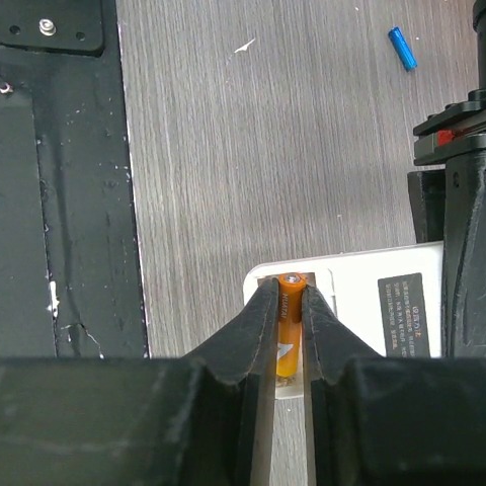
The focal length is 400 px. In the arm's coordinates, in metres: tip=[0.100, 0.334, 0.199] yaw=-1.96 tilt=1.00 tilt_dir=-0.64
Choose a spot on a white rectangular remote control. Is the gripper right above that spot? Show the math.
White rectangular remote control: at (362, 305)
Where the gripper would land: (289, 290)
Gap right in the picture ≈ 0.025 m
Gap up in the picture ≈ -0.005 m
Picture right, in the arm's axes = (cos(yaw), sin(yaw)) = (cos(-1.96), sin(-1.96)) = (-0.379, -0.925)
Picture up, in the arm's axes = (-sin(yaw), cos(yaw)) = (0.925, -0.379)
Move = gap right × picture right + gap up × picture up = 0.025 × (-0.379, -0.925) + (-0.005) × (0.925, -0.379) = (-0.014, -0.021) m
New position = tip + move = (0.100, 0.334) + (-0.014, -0.021) = (0.086, 0.313) m
Length of the move = √((-0.014)² + (-0.021)²) = 0.025 m
Lined up (within 0.02 m)? 0.025 ≥ 0.02, so no
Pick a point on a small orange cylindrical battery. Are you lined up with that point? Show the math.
Small orange cylindrical battery: at (289, 339)
Where the gripper would land: (289, 290)
Gap right in the picture ≈ -0.002 m
Gap up in the picture ≈ -0.017 m
Picture right, in the arm's axes = (cos(yaw), sin(yaw)) = (cos(-1.96), sin(-1.96)) = (-0.379, -0.925)
Picture up, in the arm's axes = (-sin(yaw), cos(yaw)) = (0.925, -0.379)
Move = gap right × picture right + gap up × picture up = -0.002 × (-0.379, -0.925) + (-0.017) × (0.925, -0.379) = (-0.015, 0.008) m
New position = tip + move = (0.100, 0.334) + (-0.015, 0.008) = (0.085, 0.342) m
Length of the move = √((-0.015)² + 0.008²) = 0.017 m
Lined up (within 0.02 m)? 0.017 < 0.02, so yes
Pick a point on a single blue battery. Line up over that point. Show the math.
Single blue battery: at (403, 49)
Where the gripper would land: (289, 290)
Gap right in the picture ≈ 0.178 m
Gap up in the picture ≈ 0.228 m
Picture right, in the arm's axes = (cos(yaw), sin(yaw)) = (cos(-1.96), sin(-1.96)) = (-0.379, -0.925)
Picture up, in the arm's axes = (-sin(yaw), cos(yaw)) = (0.925, -0.379)
Move = gap right × picture right + gap up × picture up = 0.178 × (-0.379, -0.925) + 0.228 × (0.925, -0.379) = (0.143, -0.251) m
New position = tip + move = (0.100, 0.334) + (0.143, -0.251) = (0.243, 0.083) m
Length of the move = √(0.143² + (-0.251)²) = 0.289 m
Lined up already (within 0.02 m)? 0.289 ≥ 0.02, so no
